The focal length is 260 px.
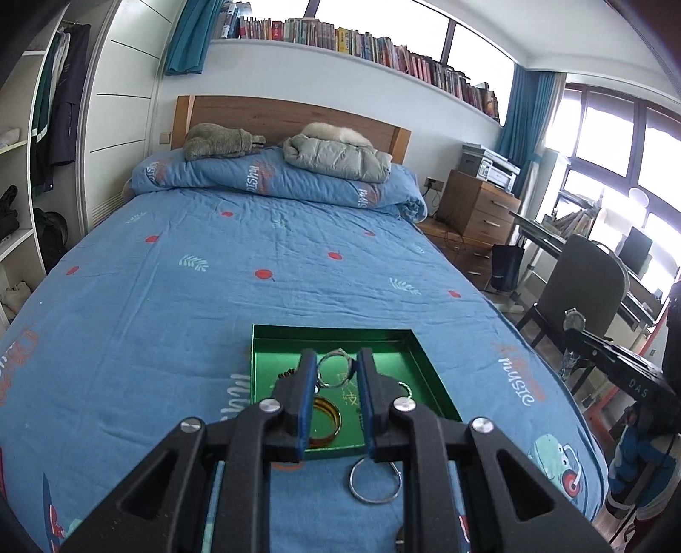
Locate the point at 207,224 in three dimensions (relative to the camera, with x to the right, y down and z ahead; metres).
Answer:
(-0.430, -0.205, 0.772)

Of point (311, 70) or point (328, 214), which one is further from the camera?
point (311, 70)

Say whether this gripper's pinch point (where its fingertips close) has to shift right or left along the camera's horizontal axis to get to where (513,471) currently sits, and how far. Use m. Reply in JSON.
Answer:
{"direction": "right", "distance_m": 0.051}

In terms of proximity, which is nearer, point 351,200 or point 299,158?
point 299,158

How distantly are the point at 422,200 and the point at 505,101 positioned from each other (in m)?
1.488

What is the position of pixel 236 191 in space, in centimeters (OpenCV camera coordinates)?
(-48.7, -46.0, 114.0)

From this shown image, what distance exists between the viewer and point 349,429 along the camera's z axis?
1.064ft

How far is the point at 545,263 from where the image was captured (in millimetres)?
1539

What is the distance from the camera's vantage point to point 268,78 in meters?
1.214

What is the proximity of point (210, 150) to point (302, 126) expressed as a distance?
66.4 cm

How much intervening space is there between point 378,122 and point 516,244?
4.403 ft

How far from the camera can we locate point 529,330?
1.579 metres

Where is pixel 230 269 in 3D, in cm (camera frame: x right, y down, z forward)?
(-25.5, -4.1, 58.8)

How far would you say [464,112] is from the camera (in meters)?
1.514

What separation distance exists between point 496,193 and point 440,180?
469mm

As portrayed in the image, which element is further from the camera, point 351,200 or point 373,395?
point 351,200

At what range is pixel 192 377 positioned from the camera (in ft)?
1.081

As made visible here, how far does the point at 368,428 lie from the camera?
2.99 inches

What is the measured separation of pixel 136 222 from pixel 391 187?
3.917 feet

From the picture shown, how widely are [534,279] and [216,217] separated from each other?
214.2cm

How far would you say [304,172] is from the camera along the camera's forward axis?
45.59 inches

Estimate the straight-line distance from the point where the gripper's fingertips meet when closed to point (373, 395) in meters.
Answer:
0.047

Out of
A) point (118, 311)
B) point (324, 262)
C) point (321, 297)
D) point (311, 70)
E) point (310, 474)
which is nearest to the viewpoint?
point (310, 474)

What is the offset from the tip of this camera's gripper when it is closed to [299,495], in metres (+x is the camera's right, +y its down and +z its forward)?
(-0.044, 0.210, 0.102)

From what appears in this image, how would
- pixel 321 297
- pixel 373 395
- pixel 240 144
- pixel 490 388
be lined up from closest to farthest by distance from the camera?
pixel 373 395 < pixel 490 388 < pixel 321 297 < pixel 240 144

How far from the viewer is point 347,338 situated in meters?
0.469

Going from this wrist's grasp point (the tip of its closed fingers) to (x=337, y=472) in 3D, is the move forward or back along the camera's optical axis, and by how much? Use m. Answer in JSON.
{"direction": "forward", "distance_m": 0.137}
